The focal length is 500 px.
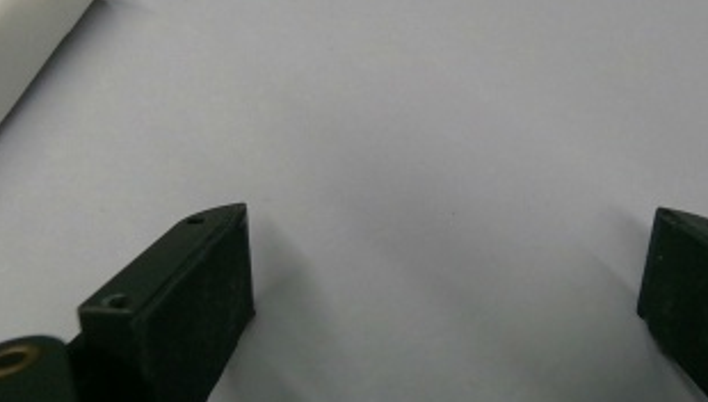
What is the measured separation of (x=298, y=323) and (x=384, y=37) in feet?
0.265

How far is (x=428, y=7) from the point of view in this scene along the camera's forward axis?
0.141m

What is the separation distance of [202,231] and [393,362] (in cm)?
4.4

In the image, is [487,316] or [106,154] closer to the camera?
[487,316]

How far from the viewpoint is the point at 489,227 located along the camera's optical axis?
0.352 feet

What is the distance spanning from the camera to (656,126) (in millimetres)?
117

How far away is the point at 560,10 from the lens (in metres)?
0.138

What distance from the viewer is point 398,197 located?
0.369 feet

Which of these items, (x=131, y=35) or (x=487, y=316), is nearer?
(x=487, y=316)

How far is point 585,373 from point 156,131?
11.1 cm

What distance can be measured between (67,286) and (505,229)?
0.093m

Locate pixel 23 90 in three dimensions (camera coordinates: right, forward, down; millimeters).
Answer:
(-81, 129, -27)

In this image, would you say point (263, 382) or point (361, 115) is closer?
point (263, 382)

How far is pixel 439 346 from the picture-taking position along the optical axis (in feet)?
0.315

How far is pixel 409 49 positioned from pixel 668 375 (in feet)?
0.321

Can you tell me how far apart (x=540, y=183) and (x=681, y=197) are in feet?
0.106

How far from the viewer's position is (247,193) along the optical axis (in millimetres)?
116

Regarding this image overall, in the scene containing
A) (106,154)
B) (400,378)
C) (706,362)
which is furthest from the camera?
(106,154)

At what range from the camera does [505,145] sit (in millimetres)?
117

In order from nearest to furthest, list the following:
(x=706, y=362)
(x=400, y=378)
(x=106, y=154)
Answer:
1. (x=706, y=362)
2. (x=400, y=378)
3. (x=106, y=154)

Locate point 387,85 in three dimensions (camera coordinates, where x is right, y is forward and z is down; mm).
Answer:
(9, 128, -30)

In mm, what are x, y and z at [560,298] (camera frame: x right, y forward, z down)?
(42, 99, 20)

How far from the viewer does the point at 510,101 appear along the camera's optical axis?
0.123 m
